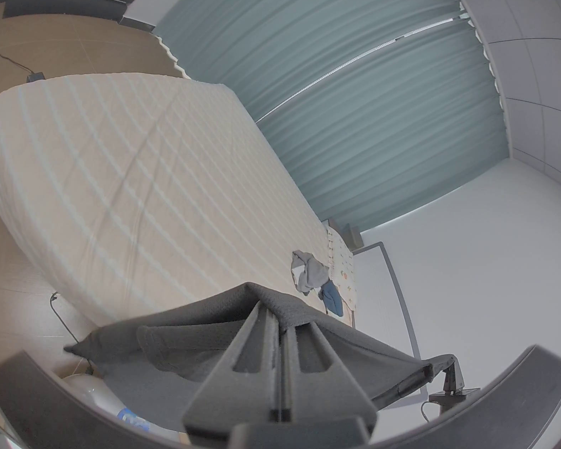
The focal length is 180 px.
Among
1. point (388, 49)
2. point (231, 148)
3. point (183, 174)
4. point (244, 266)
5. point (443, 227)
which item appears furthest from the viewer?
point (443, 227)

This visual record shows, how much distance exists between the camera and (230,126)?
94.7 cm

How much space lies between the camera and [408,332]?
3.419 feet

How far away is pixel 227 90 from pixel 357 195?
5.258 feet

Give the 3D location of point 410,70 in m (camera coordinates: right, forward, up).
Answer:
(1.161, 1.067, 1.317)

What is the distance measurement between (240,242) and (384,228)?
1855 mm

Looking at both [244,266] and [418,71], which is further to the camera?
[418,71]

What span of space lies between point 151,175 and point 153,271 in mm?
262

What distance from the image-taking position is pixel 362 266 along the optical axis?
173.4 cm

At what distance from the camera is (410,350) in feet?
3.076

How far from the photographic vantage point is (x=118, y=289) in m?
0.283

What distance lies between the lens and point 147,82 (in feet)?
1.568

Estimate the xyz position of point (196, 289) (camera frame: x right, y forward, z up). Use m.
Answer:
(-0.217, 0.445, -0.172)

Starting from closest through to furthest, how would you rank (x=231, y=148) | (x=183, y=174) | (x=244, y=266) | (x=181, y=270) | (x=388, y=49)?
(x=181, y=270) < (x=183, y=174) < (x=244, y=266) < (x=231, y=148) < (x=388, y=49)

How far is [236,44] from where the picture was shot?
117.5 centimetres

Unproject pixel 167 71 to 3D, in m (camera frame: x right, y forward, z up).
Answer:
(-1.052, 1.179, 1.387)

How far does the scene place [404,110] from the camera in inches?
50.86

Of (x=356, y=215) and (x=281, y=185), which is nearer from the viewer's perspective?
(x=281, y=185)

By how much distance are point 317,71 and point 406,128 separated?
0.975m

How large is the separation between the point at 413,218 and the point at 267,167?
170.6cm

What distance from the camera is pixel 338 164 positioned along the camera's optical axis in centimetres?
171.6

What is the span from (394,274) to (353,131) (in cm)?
134.2

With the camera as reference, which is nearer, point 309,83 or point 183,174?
point 183,174
